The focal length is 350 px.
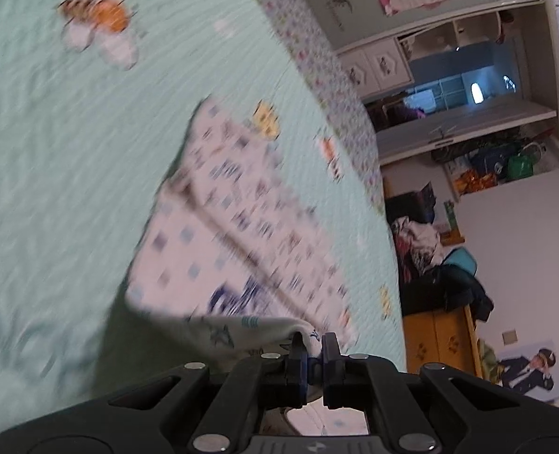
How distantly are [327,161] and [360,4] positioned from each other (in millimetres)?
1838

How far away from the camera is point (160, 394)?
81 mm

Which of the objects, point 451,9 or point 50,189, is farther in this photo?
point 451,9

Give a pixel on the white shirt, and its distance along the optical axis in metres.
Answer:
(218, 225), 0.365 metres

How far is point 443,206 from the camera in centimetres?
238.6

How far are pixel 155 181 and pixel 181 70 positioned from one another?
16.7 centimetres

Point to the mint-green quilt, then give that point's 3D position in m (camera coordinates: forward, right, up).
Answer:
[30,131], at (0.197, -0.178, 0.071)

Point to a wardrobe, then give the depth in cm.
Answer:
(405,5), 192.4 cm

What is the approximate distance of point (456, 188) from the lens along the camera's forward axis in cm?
266.6

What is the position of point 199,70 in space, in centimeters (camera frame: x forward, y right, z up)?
(42.2, -10.8, 20.6)

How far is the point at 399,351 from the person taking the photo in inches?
34.05

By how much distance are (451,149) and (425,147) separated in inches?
13.72

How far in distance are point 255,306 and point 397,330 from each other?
2.177 ft

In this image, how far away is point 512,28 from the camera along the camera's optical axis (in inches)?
79.79

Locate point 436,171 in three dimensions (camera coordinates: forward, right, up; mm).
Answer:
(2857, 1372, 516)

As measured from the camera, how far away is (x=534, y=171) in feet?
7.759

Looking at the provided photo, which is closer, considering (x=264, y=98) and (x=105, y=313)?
(x=105, y=313)

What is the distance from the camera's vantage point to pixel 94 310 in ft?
0.692

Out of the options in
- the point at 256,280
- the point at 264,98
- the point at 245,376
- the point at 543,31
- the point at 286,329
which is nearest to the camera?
the point at 245,376

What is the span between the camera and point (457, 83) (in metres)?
4.094
